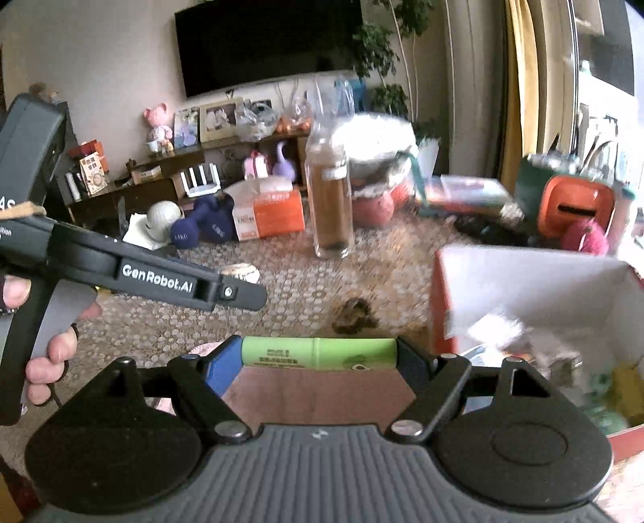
Say how far the green tube seen at 318,353 is from the spot at pixel 348,242.
A: 0.75 meters
B: 0.37 meters
C: 3.04 meters
D: 1.51 meters
B
Tell me how far into the scene the green tube seen at 318,353 sits, measured from the camera.
A: 0.30 meters
B: 0.14 meters
B
From the camera, how far is the spot at pixel 567,158?
A: 0.41 meters
B: 0.20 meters
A
What's the range from the camera to the spot at pixel 81,376?
A: 0.13 meters
B: 0.09 meters
C: 0.32 meters
D: 0.21 meters
C
how far apart the spot at pixel 567,158 and the spot at pixel 81,376
A: 0.46 meters
B: 0.92 meters
C: 0.23 meters
B
Work out how far the spot at pixel 366,25 is from the spot at pixel 262,268.
A: 1.66 meters
B: 2.34 meters
A
How far is the spot at pixel 366,25 beyond the spot at pixel 262,268 as seen from the camera?
A: 1.69 meters
B: 0.80 meters
C: 0.38 meters
D: 0.18 meters
B
